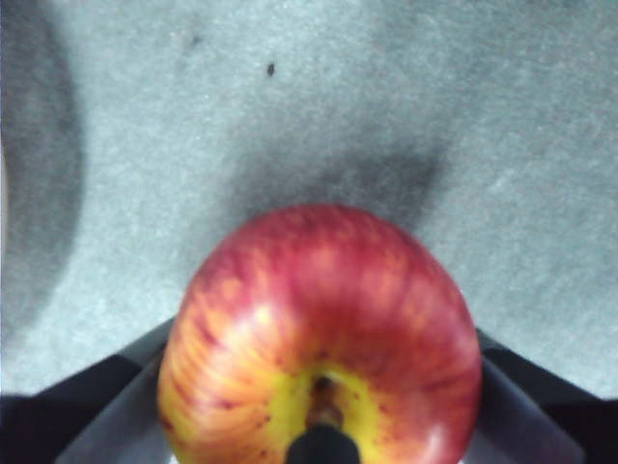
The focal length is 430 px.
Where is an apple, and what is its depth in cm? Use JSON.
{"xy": [319, 320], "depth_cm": 7.7}
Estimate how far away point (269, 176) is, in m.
0.145
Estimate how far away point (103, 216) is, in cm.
14.8
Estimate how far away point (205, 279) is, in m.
0.084
